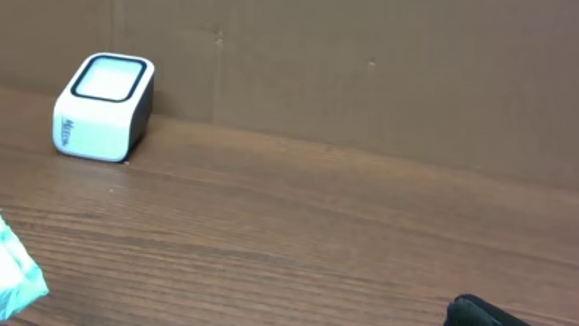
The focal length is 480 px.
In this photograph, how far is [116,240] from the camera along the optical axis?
0.392 metres

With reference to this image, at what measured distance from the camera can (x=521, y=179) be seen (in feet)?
2.061

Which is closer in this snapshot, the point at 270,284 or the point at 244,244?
the point at 270,284

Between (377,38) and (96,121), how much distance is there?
1.103ft

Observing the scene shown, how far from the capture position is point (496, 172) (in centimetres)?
62.8

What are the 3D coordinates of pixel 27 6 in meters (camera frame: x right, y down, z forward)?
(-0.363, -0.217, 0.605)

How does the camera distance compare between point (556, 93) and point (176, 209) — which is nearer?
point (176, 209)

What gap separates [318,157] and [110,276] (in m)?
0.314

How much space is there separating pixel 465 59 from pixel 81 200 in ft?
1.473

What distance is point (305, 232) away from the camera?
450mm

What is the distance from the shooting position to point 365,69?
59.1cm

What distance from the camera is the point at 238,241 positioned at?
0.421m

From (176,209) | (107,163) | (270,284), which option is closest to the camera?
(270,284)

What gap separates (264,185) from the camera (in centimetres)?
51.6

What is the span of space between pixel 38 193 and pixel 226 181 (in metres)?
0.190

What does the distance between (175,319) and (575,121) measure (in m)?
0.504

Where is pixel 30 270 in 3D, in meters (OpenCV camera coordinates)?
(-0.121, 0.051, 0.209)

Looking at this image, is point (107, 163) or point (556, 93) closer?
point (107, 163)

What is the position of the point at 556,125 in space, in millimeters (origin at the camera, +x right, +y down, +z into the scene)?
(303, -44, 595)

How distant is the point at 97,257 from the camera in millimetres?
369

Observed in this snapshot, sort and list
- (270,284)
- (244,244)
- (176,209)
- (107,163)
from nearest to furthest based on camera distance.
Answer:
(270,284) < (244,244) < (176,209) < (107,163)

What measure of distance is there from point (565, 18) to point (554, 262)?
0.258 meters

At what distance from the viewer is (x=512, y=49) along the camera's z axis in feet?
1.848
